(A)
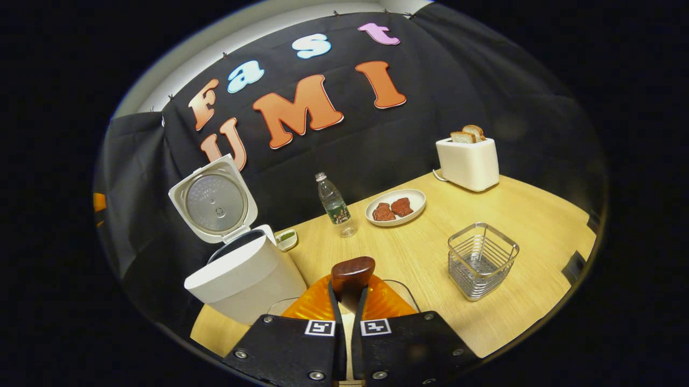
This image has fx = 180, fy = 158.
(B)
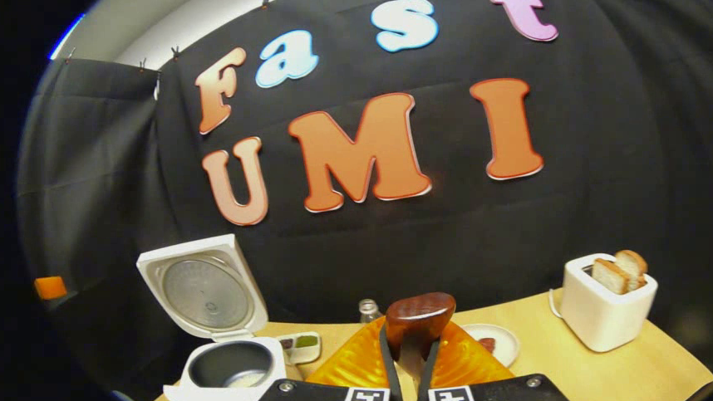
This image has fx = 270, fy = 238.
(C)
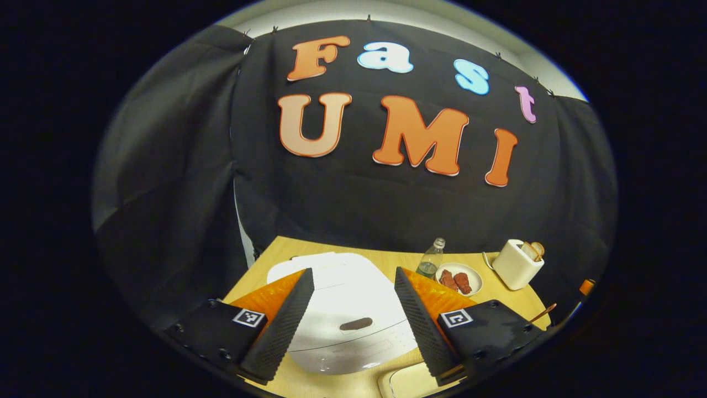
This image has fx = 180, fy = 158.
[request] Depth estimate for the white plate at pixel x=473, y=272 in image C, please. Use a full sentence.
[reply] The white plate at pixel x=473, y=272 in image C appears at a camera distance of 49.7cm.
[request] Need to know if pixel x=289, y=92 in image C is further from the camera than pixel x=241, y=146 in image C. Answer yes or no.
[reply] No.
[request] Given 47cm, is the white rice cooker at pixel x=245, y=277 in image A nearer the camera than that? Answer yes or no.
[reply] Yes.
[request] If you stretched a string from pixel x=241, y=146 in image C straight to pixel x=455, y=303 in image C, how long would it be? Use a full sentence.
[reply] The vector from pixel x=241, y=146 in image C to pixel x=455, y=303 in image C has a length of 85.7cm.
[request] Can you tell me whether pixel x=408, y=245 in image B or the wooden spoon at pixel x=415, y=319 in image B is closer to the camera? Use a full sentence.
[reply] Checking pixel x=408, y=245 in image B against the wooden spoon at pixel x=415, y=319 in image B, the one with less depth is the wooden spoon at pixel x=415, y=319 in image B.
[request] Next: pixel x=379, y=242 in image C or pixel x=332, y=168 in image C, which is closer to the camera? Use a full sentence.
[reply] Of pixel x=379, y=242 in image C and pixel x=332, y=168 in image C, the camera is closer to pixel x=332, y=168 in image C.
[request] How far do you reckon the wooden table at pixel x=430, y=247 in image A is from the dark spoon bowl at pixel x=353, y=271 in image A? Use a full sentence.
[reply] Measured in 3D, the distance from the wooden table at pixel x=430, y=247 in image A to the dark spoon bowl at pixel x=353, y=271 in image A is 29.8cm.
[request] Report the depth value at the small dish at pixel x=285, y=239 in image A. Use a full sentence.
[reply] The camera is separated from the small dish at pixel x=285, y=239 in image A by 64.5cm.
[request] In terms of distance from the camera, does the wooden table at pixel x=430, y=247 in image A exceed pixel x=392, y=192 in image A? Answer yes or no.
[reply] No.
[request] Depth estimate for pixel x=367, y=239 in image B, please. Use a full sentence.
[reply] Looking through the camera, pixel x=367, y=239 in image B is about 70.0cm away.
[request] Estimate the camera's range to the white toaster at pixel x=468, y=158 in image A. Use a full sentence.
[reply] From the lens, the white toaster at pixel x=468, y=158 in image A is about 37.9cm away.
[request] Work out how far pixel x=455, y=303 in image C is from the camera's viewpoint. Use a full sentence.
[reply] In camera coordinates, pixel x=455, y=303 in image C has a depth of 8.0cm.
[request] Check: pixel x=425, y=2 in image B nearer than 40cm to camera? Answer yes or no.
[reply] No.
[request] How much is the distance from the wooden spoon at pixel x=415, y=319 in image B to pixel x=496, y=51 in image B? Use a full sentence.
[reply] The distance of the wooden spoon at pixel x=415, y=319 in image B from pixel x=496, y=51 in image B is about 74.0cm.
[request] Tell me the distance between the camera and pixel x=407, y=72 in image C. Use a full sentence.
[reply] The depth of pixel x=407, y=72 in image C is 45.3cm.
